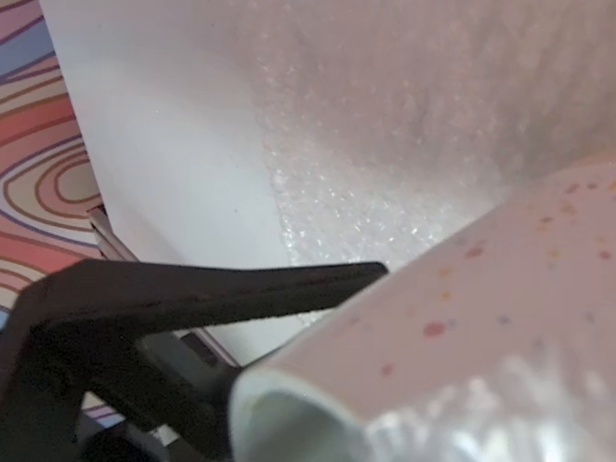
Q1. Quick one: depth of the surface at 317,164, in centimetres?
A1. 25.8 centimeters.

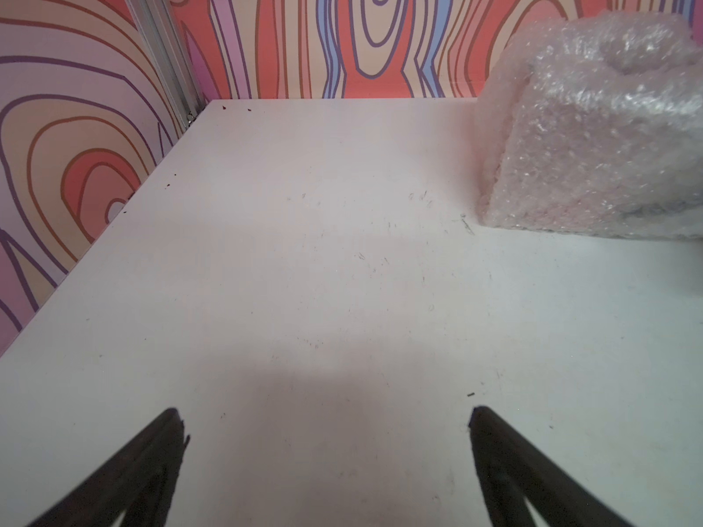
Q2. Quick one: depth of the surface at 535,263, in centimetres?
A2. 21.6 centimeters.

